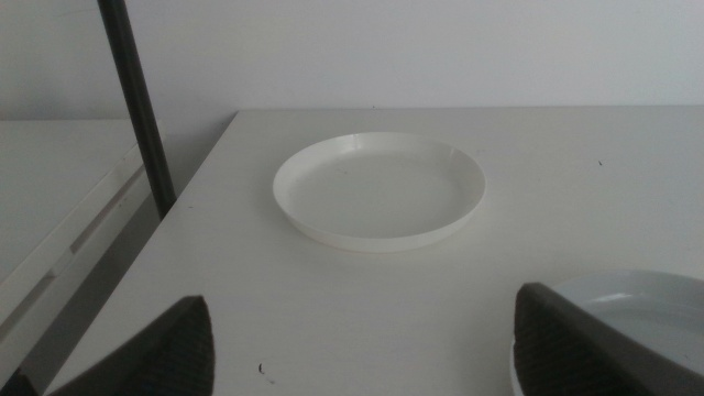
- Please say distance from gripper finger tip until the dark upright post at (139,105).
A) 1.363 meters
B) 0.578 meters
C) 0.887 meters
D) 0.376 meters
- D
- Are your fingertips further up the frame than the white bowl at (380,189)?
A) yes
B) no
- B
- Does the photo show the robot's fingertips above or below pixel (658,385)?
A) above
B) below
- A
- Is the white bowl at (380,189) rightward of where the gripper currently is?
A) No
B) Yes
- B
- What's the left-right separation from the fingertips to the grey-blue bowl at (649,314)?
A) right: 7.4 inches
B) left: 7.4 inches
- A
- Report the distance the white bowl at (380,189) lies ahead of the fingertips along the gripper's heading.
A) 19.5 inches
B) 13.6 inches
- B
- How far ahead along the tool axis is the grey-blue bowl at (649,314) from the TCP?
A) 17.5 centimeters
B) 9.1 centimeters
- A
